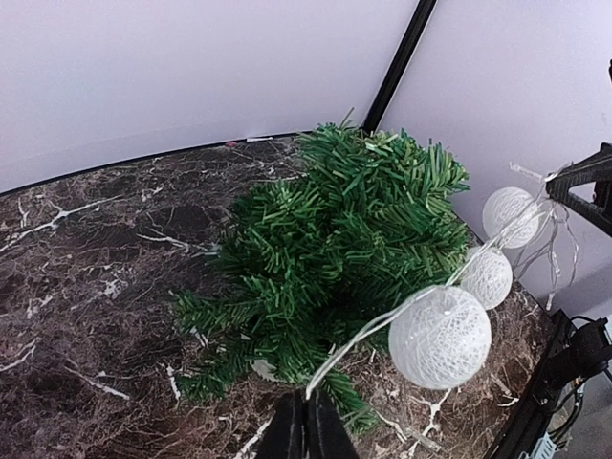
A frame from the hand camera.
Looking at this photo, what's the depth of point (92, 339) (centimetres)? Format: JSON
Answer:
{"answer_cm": 31.3}
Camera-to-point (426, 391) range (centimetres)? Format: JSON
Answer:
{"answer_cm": 38.8}
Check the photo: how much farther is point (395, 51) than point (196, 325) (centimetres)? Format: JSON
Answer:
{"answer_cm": 52.5}
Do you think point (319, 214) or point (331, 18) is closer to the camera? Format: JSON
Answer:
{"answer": "point (319, 214)"}
